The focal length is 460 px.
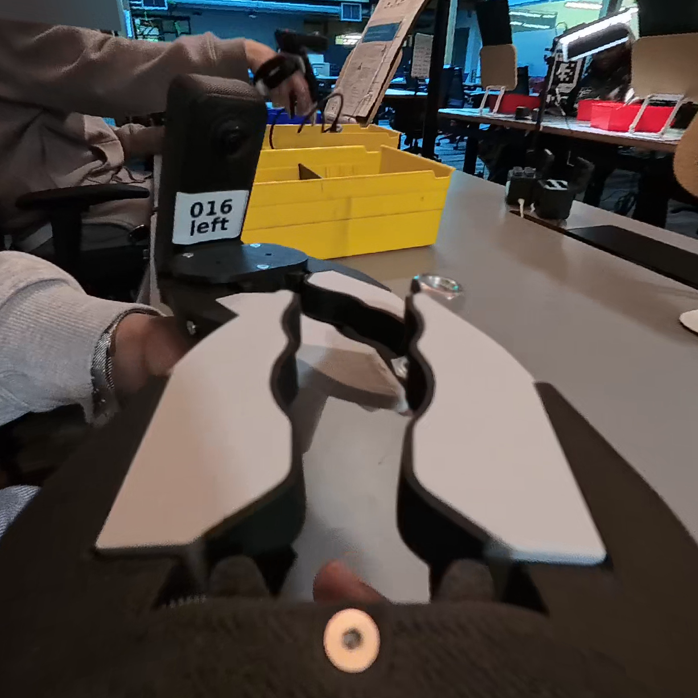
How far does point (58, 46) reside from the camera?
779mm

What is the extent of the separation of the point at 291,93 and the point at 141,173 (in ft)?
1.874

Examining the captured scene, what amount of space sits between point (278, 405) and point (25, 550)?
0.042 m

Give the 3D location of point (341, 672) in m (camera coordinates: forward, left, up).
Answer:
(0.051, 0.001, -0.034)

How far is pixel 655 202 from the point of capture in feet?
6.927

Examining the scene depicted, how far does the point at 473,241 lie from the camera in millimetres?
643

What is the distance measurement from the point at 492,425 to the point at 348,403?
9.88 inches

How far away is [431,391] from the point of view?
0.093 meters

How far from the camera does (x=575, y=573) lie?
0.063m

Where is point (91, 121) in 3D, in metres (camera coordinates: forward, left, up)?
(1.008, 0.575, 0.512)

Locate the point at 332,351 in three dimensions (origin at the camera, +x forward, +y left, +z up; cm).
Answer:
(16.6, 0.6, 0.0)

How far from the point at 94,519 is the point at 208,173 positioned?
0.188 m

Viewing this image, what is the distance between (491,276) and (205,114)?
0.411 m

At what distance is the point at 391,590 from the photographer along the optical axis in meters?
0.220

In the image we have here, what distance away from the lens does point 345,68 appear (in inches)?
55.27

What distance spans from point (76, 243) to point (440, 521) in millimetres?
1087

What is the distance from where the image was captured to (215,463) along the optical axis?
0.253 feet

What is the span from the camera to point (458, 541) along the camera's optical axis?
0.070 meters
